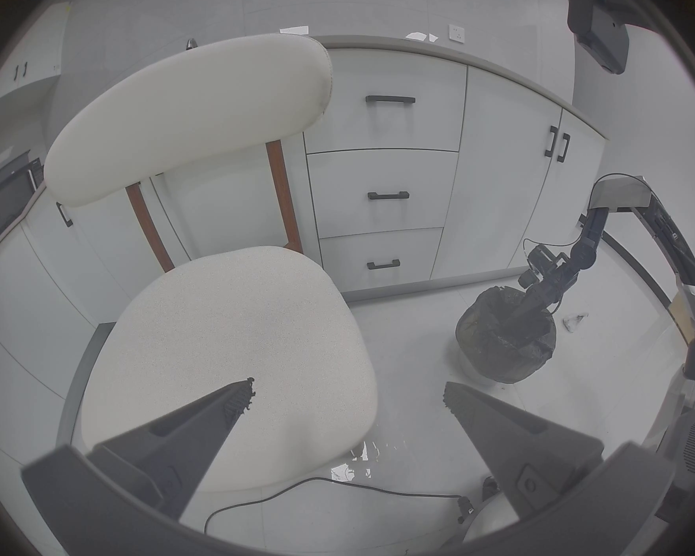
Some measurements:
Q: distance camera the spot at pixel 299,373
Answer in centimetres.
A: roughly 19 cm
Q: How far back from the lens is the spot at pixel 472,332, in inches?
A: roughly 17 in
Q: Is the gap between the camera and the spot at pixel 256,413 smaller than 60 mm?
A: no
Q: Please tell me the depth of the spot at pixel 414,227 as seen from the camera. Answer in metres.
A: roughly 0.57 m
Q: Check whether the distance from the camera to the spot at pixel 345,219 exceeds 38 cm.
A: yes
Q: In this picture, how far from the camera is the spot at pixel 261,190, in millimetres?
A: roughly 441 mm
